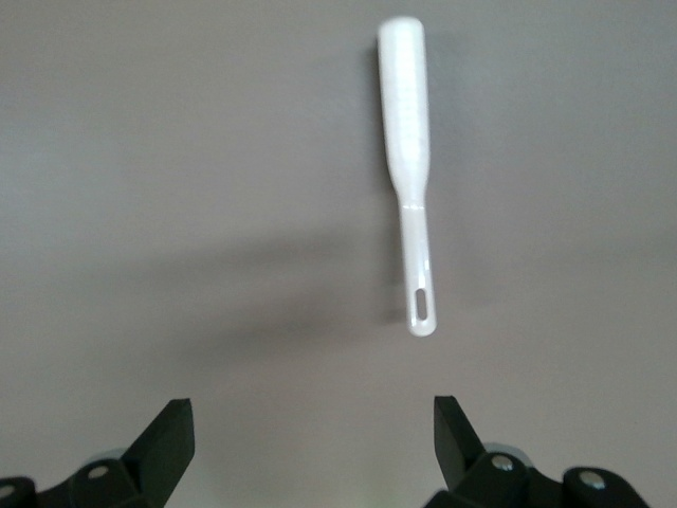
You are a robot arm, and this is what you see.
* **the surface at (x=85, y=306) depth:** 0.450m.
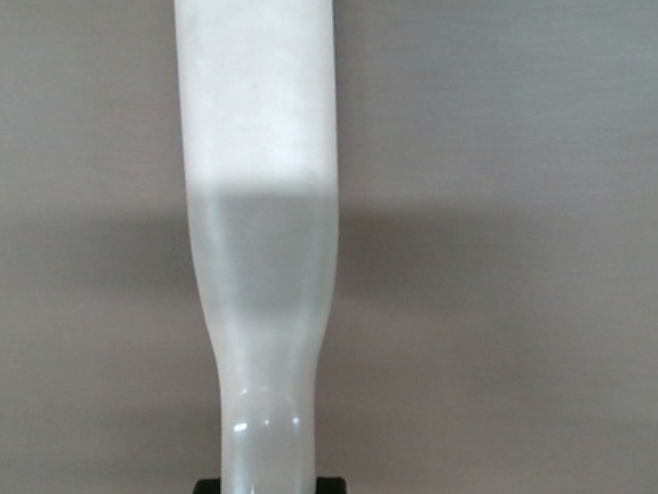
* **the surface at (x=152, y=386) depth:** 0.245m.
